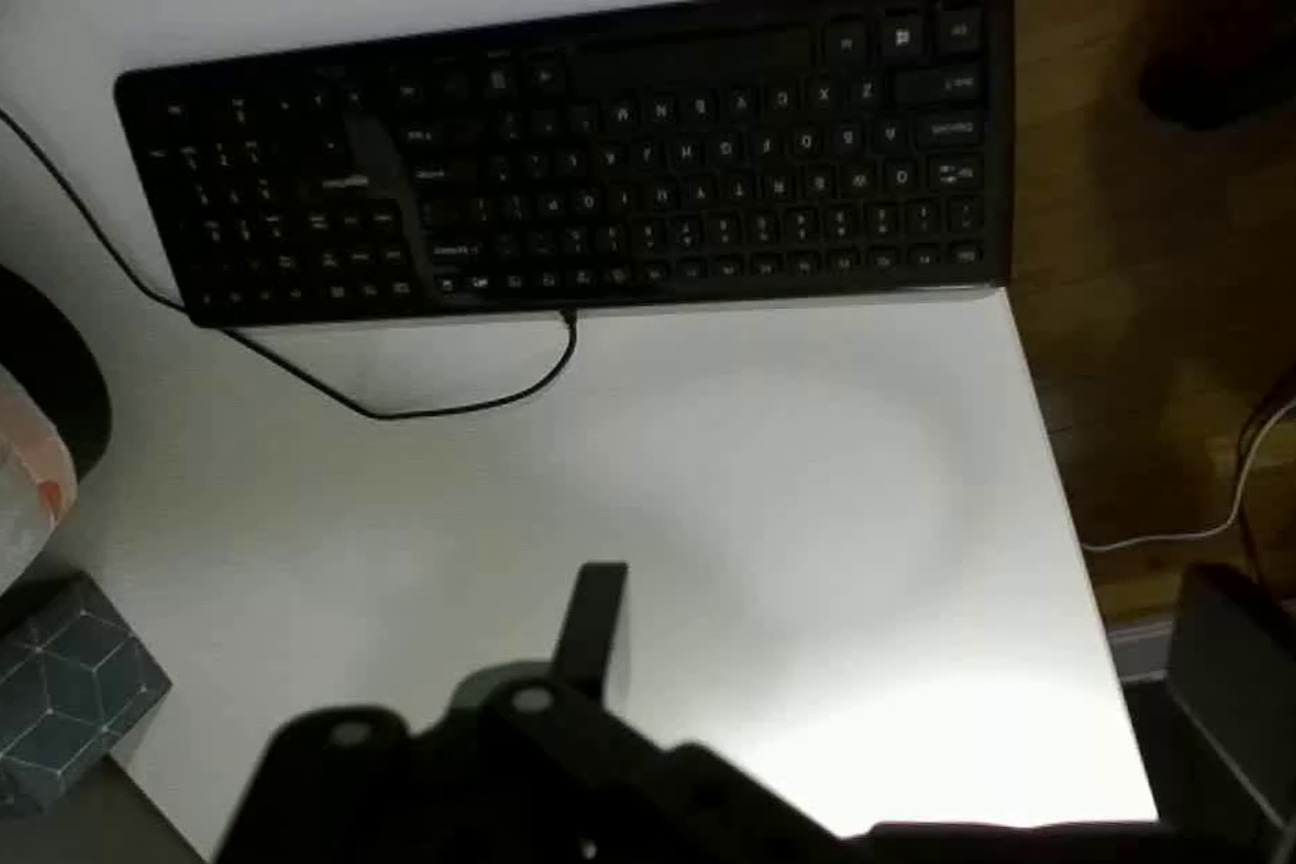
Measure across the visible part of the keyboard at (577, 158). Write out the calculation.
Actual size ≈ 44.9 cm
Endpoints: (143, 183), (1010, 135)
Size in the image = √((1010 - 143)² + (183 - 135)²) = 868 px
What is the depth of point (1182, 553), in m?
1.33
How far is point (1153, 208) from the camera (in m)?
1.12
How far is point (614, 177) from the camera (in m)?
0.49
